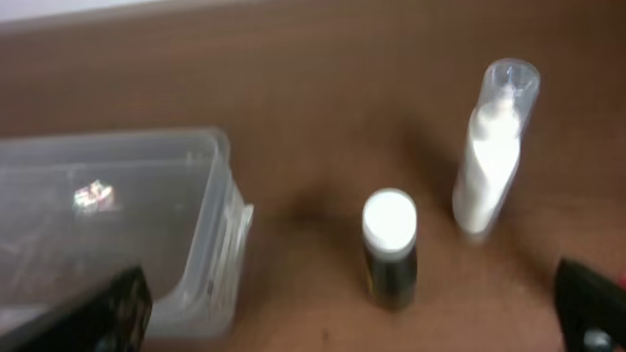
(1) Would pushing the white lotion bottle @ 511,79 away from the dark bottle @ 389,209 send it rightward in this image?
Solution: Yes.
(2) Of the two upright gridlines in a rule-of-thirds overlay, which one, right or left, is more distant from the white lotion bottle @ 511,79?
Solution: Left.
